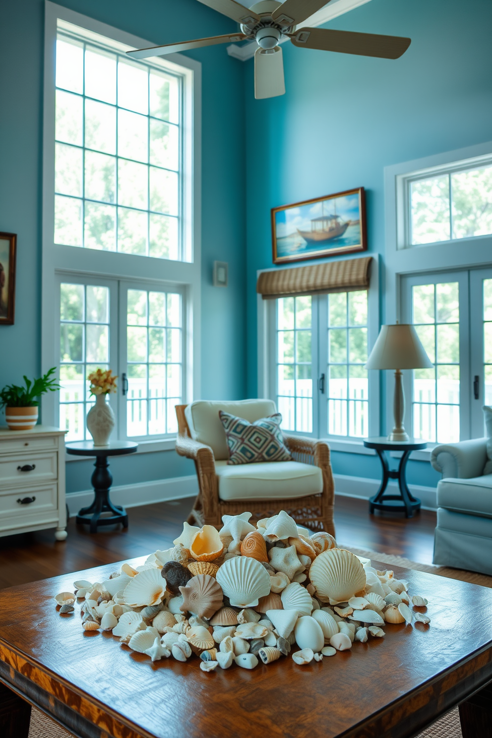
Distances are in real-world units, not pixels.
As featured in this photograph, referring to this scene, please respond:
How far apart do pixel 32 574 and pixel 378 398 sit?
2850 mm

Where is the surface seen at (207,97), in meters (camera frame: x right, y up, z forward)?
(-0.35, 2.48, 5.40)

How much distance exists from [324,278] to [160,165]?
1735mm

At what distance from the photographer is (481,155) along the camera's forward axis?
412 cm

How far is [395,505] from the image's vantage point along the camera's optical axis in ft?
14.2

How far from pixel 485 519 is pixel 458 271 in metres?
2.05

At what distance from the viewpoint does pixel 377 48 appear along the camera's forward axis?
2.49 meters

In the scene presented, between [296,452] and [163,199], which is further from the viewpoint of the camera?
[163,199]

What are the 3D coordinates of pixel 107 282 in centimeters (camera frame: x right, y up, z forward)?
(-110, 69, 472)

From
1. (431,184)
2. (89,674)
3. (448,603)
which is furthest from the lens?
(431,184)

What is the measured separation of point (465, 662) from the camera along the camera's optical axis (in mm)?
1141

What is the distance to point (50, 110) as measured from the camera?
427cm

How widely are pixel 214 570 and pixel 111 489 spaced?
3.48 metres

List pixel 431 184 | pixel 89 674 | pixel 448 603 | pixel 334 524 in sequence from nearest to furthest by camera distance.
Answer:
pixel 89 674
pixel 448 603
pixel 334 524
pixel 431 184

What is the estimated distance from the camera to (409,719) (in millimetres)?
1012

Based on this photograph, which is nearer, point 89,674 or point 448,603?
point 89,674

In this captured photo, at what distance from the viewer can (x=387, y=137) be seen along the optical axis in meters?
4.67

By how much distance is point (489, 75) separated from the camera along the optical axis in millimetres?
4074

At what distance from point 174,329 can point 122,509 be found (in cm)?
175

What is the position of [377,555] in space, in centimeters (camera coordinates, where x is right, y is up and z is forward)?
(74, -106, 334)

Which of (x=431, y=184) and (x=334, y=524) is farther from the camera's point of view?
(x=431, y=184)

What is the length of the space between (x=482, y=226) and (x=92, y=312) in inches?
118

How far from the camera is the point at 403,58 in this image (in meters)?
4.54
